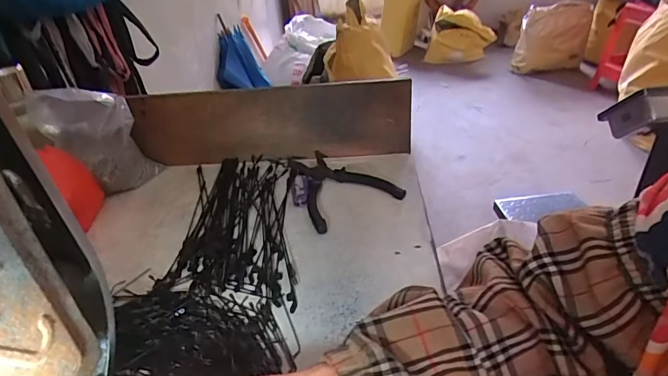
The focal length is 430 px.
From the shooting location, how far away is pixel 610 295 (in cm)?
25.9

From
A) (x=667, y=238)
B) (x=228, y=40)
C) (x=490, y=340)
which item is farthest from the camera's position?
(x=228, y=40)

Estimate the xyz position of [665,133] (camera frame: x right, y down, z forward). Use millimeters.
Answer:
(778, -129, 1004)

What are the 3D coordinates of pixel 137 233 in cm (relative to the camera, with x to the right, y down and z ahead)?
(-24.4, 5.6, 53.6)

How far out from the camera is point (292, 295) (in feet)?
1.380

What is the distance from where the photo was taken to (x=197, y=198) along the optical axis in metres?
0.581

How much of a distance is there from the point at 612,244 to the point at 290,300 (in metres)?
0.272

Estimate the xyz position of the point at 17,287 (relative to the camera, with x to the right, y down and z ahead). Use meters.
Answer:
(-0.110, 0.035, 0.151)

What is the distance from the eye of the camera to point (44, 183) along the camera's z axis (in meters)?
0.199

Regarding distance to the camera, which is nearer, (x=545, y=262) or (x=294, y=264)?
(x=545, y=262)

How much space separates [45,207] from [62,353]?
0.073m

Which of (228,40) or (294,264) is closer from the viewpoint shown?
(294,264)

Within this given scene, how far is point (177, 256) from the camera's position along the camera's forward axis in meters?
0.479

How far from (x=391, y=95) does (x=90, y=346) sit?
1.665ft

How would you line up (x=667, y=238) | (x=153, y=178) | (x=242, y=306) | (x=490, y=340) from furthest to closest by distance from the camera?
(x=153, y=178) → (x=242, y=306) → (x=490, y=340) → (x=667, y=238)

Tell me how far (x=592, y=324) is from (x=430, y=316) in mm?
100

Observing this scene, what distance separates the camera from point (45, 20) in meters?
0.660

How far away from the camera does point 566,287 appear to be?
0.281 meters

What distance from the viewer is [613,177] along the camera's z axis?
1.964 meters

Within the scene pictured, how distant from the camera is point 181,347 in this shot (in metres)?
0.371

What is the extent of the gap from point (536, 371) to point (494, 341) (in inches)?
1.53

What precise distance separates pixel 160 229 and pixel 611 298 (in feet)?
1.557

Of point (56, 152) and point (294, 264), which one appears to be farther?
point (56, 152)
